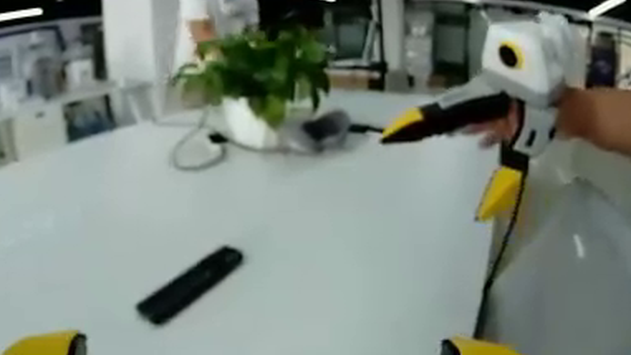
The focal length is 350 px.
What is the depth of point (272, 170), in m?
0.71
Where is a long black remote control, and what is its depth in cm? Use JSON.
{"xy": [214, 267], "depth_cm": 39.5}
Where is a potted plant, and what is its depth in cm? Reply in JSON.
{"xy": [255, 75], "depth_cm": 74.1}
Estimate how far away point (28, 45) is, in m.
3.63
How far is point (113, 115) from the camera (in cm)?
325.2
